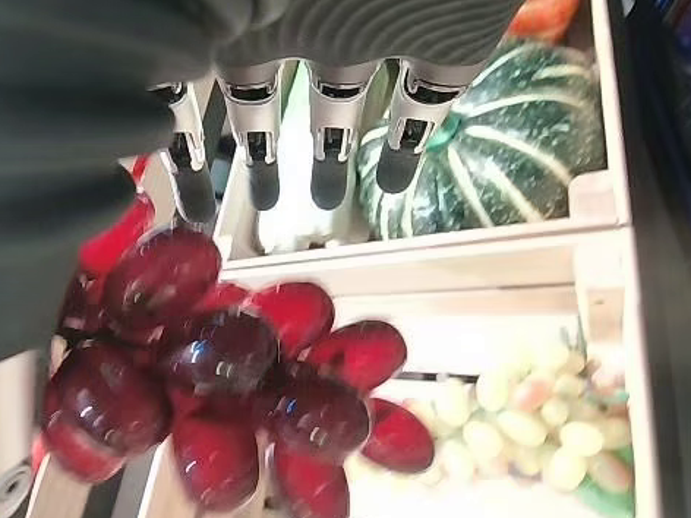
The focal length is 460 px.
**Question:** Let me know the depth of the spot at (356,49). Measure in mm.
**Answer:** approx. 87mm

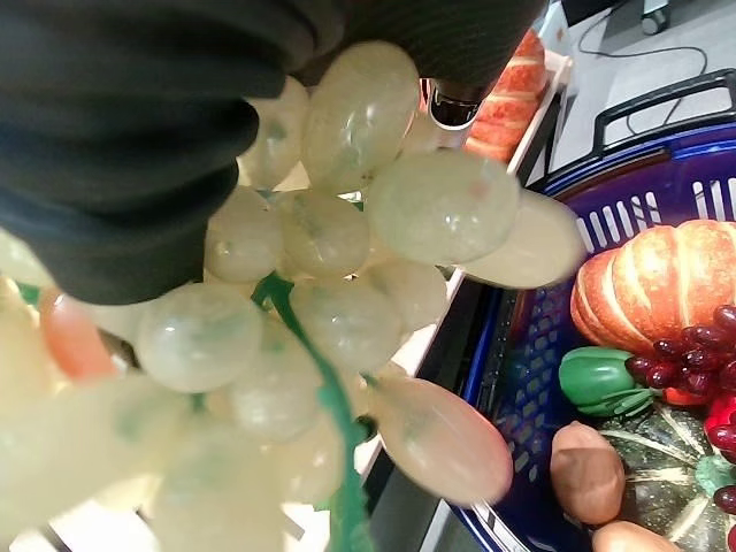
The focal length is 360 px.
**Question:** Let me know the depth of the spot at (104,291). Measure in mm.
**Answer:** approx. 60mm

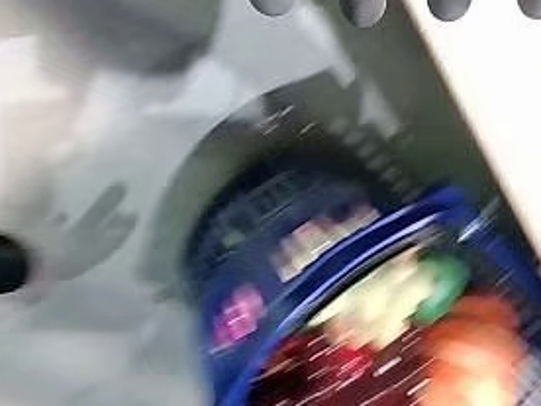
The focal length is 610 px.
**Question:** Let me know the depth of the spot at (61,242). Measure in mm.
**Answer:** approx. 727mm

